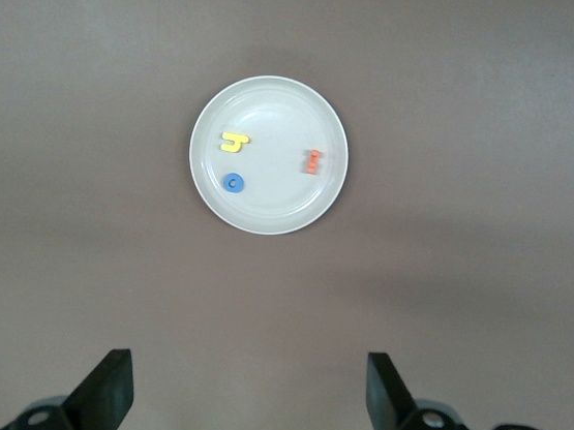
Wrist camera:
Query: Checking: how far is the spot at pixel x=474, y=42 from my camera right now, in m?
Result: 0.49 m
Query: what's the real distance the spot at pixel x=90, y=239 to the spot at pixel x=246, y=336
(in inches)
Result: 10 in
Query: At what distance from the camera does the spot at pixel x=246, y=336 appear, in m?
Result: 0.59 m
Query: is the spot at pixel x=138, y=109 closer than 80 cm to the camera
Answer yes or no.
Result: Yes
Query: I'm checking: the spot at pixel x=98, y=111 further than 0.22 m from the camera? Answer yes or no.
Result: Yes
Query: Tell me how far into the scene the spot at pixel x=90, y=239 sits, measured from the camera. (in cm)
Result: 56 cm
